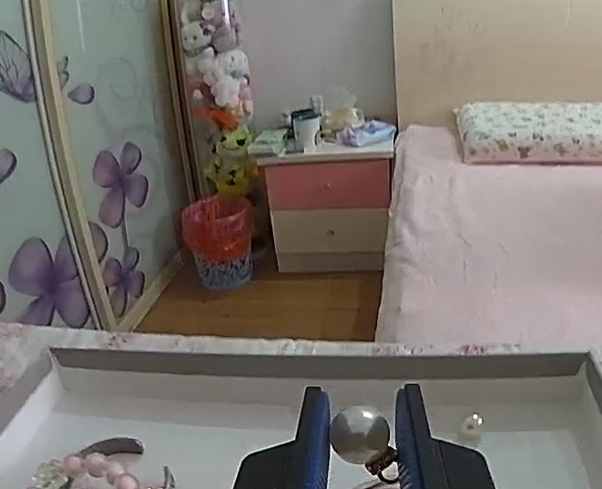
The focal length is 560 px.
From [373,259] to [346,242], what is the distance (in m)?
0.116

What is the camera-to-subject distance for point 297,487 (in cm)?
8.1

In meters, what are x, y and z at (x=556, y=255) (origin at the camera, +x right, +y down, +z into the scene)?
(0.523, 0.020, 1.071)

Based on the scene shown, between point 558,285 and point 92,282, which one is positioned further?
point 92,282

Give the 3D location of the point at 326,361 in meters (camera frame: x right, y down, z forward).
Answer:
(0.013, 0.064, 0.301)

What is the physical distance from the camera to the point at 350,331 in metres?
1.707

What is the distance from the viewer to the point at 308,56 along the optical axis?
6.932ft

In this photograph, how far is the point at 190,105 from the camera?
6.969 ft

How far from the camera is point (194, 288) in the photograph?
207.6 centimetres

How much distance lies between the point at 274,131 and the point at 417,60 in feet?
1.958

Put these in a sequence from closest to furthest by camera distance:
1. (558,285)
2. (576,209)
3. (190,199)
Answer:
(558,285), (576,209), (190,199)

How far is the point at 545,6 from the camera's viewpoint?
1.788 m

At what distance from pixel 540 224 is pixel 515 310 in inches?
15.12

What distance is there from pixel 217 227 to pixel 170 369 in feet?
5.404

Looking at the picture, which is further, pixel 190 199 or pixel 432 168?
pixel 190 199

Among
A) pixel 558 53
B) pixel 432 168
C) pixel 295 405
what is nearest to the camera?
pixel 295 405

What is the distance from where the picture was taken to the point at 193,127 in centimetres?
221.1

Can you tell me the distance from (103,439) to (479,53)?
1961mm

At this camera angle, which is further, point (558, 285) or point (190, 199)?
point (190, 199)

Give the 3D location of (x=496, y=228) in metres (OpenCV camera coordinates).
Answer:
(0.444, -0.039, 1.226)

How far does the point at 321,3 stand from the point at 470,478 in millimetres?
2166

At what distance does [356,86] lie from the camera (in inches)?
83.61

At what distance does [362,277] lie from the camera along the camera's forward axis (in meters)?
1.993
